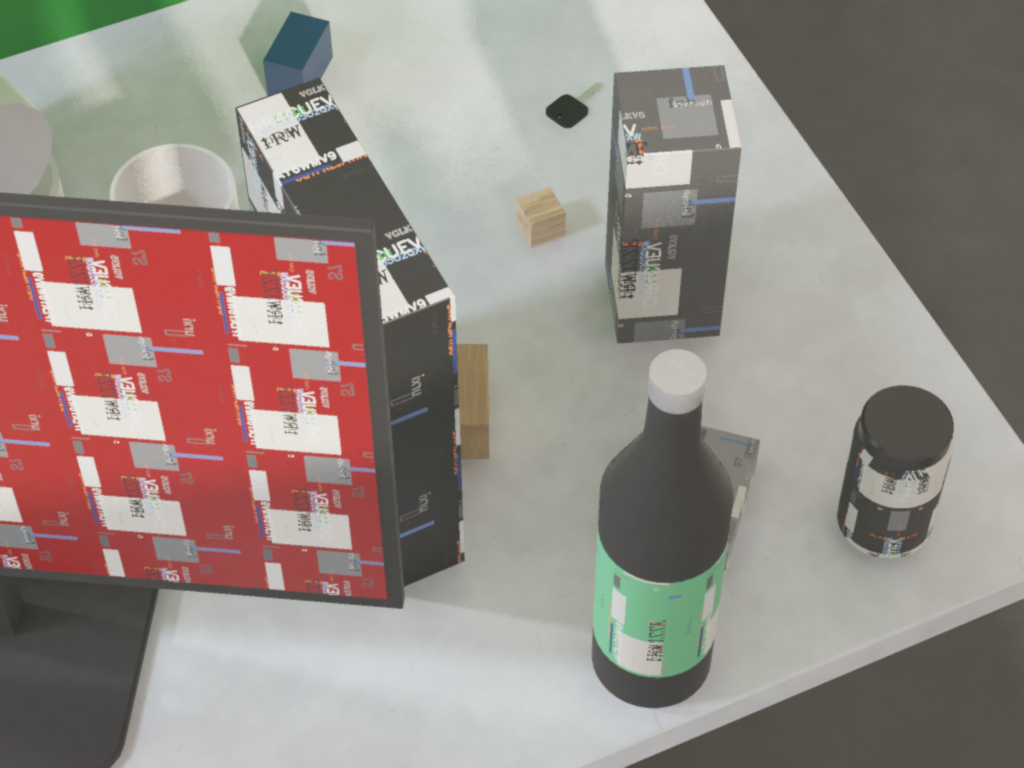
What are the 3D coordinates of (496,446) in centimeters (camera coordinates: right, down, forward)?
(-1.0, 4.2, 153.1)

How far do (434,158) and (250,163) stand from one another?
34.4 centimetres

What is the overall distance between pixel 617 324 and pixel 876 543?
24.2 cm

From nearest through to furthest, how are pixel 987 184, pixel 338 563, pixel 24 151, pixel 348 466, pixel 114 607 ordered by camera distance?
pixel 348 466, pixel 338 563, pixel 114 607, pixel 24 151, pixel 987 184

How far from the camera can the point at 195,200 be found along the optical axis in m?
1.633

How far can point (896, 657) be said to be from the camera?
2.210 metres

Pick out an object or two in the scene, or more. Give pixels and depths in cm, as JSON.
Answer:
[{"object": "cube", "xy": [540, 217], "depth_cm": 161.5}, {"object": "jar", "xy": [895, 471], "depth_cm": 139.8}]

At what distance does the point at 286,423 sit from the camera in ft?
3.923

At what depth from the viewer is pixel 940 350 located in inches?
62.13

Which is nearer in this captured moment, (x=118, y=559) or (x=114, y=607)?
(x=118, y=559)

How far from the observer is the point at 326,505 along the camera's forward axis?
1256mm

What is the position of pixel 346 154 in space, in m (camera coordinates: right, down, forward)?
(-0.096, -0.133, 1.315)

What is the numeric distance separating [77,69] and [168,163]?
0.187 metres

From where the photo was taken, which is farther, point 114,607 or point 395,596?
point 114,607

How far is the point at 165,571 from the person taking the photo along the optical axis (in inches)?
52.43

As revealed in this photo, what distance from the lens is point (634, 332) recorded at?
1.573 m

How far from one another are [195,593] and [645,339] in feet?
1.180

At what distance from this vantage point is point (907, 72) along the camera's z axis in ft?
8.771
